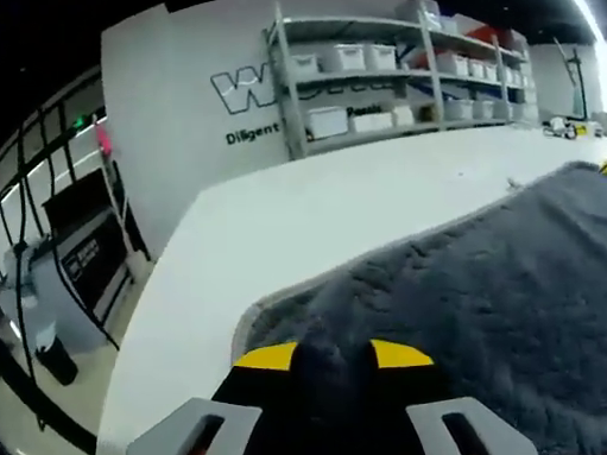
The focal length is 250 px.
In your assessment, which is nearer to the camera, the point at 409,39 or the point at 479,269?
the point at 479,269

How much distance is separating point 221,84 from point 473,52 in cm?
344.7

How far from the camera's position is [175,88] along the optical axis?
1905 millimetres

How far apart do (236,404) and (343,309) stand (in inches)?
3.30

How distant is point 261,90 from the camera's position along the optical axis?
2212 mm

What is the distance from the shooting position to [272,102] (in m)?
2.29

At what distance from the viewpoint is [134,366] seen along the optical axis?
0.459 feet

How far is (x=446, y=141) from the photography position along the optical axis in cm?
68.7

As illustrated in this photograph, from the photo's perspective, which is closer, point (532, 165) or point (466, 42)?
point (532, 165)

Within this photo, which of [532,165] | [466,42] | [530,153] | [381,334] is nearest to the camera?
[381,334]

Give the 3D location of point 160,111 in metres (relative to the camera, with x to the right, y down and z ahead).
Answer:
(-1.364, -1.082, 1.914)

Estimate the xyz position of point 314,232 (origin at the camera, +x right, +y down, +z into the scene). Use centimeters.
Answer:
(1.2, 0.5, 28.1)

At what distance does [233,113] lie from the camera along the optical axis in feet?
7.21

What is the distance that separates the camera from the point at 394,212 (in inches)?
10.96

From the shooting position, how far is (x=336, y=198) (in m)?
0.37

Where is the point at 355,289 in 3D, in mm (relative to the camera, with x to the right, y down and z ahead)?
(31, 37, 146)

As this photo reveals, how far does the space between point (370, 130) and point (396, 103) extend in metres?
0.59

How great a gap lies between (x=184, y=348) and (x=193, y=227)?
0.995 ft

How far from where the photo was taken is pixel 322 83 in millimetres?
2321

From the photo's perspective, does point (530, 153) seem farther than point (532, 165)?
Yes

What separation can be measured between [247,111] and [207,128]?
1.396 ft

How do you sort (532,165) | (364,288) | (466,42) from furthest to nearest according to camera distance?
(466,42)
(532,165)
(364,288)

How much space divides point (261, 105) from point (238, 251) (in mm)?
2352
